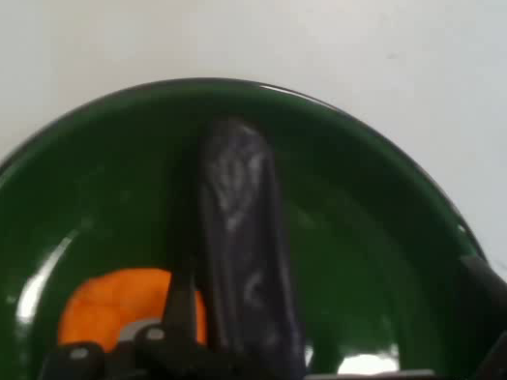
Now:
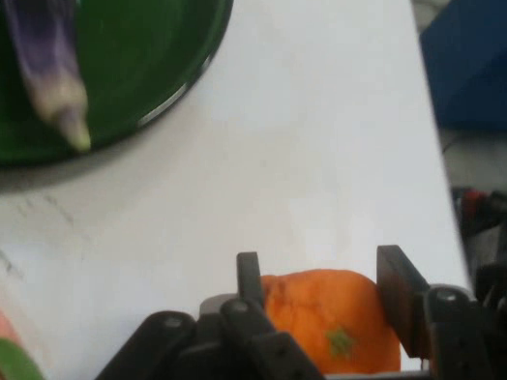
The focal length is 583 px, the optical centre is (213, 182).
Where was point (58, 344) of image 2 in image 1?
out of view
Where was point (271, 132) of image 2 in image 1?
out of view
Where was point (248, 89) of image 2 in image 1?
out of view
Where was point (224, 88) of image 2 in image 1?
out of view
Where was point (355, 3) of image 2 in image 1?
out of view
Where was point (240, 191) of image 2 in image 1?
out of view
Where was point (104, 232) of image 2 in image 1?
out of view
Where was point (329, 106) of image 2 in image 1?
out of view
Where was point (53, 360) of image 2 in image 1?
out of view
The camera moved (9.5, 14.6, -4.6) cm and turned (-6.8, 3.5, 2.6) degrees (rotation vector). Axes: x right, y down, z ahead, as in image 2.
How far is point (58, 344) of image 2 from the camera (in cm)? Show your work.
Same point in image 1: out of view, so can't triangulate
Depth by eye ≈ 24.3 cm
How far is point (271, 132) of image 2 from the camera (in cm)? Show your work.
Same point in image 1: out of view, so can't triangulate
Depth by eye ≈ 28.8 cm
